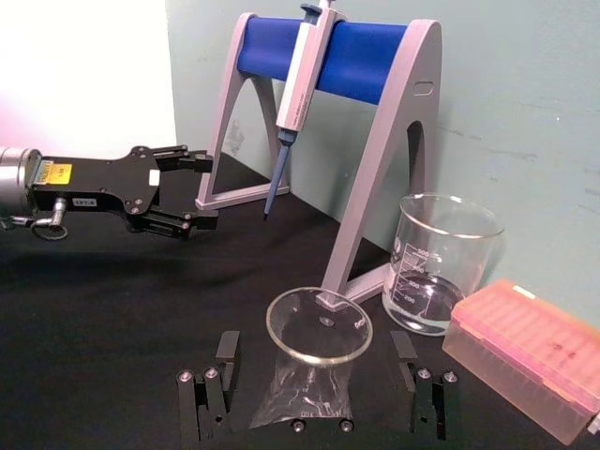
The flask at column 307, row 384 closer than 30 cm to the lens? yes
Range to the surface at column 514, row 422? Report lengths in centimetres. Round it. Somewhere near 29 cm.
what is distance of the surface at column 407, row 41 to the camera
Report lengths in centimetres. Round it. That's 30 cm.
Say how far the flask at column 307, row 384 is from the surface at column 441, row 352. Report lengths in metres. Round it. About 0.24 m apart.
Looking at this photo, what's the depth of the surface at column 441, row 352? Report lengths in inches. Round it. Somewhere near 14 in.
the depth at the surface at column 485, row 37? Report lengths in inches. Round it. Roughly 14 in from the viewpoint.
